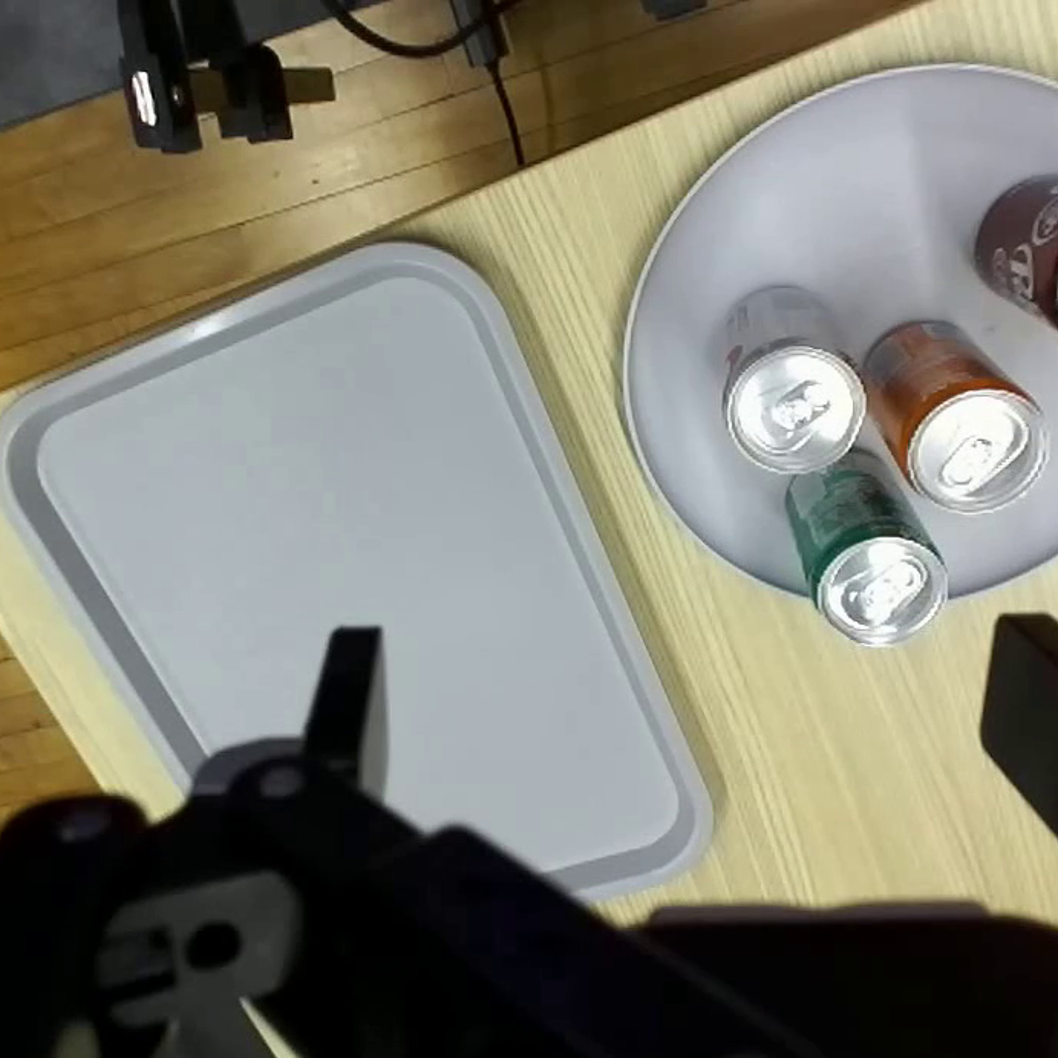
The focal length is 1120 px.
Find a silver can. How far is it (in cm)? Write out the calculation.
Pixel: (796, 403)
Endpoints: (725, 408), (840, 355)
Span in the image = √((840 - 725)² + (408 - 355)²) = 127 px
Real span ≈ 4.9 cm
Depth = focal length · real span / span in the image = 1120 · 4.9 / 127 = 43.2 cm
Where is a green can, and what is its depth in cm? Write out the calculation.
Pixel: (871, 564)
Endpoints: (809, 582), (918, 519)
Span in the image = √((918 - 809)² + (582 - 519)²) = 126 px
Real span ≈ 5.5 cm
Depth = focal length · real span / span in the image = 1120 · 5.5 / 126 = 48.9 cm
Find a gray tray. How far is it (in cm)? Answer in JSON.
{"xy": [287, 476], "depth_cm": 61.1}
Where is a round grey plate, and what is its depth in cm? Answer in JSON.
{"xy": [838, 204], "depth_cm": 51.8}
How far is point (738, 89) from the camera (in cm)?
50.6
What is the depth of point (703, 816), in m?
0.657
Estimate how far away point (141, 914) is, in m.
0.100
